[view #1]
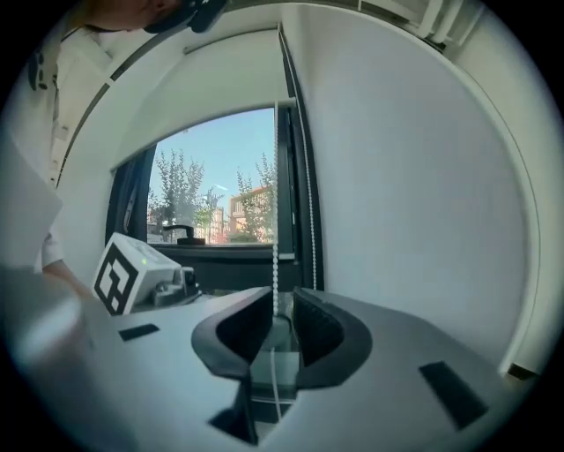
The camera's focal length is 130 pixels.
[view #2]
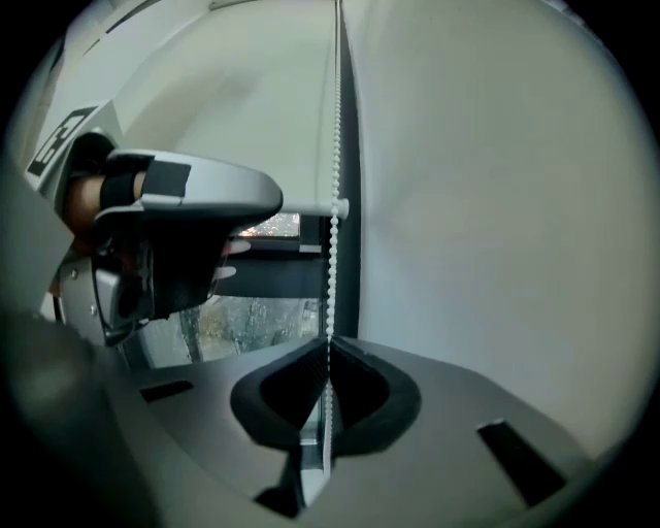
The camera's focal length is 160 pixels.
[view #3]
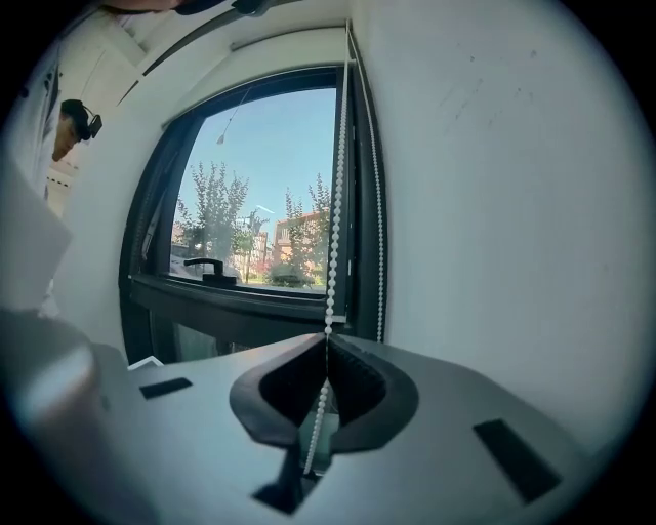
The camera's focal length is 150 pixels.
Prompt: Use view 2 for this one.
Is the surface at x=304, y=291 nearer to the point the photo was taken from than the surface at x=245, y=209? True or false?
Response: False

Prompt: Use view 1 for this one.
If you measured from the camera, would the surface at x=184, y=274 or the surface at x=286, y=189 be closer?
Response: The surface at x=184, y=274 is closest.

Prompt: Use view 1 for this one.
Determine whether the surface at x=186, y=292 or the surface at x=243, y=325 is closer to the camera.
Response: The surface at x=243, y=325 sits closer.

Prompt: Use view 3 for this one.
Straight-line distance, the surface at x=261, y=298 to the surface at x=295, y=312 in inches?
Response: ~2.7 inches

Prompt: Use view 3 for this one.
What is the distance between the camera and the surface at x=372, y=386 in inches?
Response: Around 2.4 inches.

